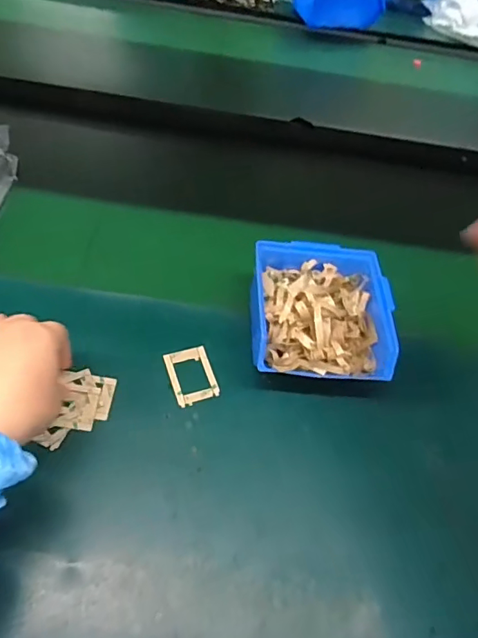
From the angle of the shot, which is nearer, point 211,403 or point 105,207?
point 211,403

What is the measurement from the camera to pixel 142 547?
1.217 ft

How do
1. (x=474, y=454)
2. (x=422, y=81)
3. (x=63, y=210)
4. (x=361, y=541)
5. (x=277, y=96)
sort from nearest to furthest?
(x=361, y=541)
(x=474, y=454)
(x=63, y=210)
(x=422, y=81)
(x=277, y=96)

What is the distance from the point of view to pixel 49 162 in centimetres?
81.5

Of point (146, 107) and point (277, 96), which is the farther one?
point (277, 96)

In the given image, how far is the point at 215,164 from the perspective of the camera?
0.823m

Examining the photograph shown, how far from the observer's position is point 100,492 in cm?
38.8

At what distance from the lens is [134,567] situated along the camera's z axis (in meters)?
0.363

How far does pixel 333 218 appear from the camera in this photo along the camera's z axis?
77.8cm

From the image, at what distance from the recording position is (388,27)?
105.4cm

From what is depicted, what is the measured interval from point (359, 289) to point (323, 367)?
4.04 inches

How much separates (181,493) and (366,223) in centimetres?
50.2

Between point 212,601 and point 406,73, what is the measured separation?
0.891 m

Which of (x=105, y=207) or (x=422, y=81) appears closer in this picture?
(x=105, y=207)

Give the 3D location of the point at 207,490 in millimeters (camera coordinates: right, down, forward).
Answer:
(-27, 141, 405)

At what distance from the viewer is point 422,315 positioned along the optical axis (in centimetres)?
50.0

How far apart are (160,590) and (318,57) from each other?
885mm

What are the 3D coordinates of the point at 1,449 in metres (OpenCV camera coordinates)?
(-0.136, 0.075, 0.275)

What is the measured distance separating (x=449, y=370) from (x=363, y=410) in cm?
9.0

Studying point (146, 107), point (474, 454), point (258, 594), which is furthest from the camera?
point (146, 107)

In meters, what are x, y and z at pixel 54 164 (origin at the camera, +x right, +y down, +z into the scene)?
(-0.310, -0.259, 0.820)

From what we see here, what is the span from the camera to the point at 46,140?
2.595 ft

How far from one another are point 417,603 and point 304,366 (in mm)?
203
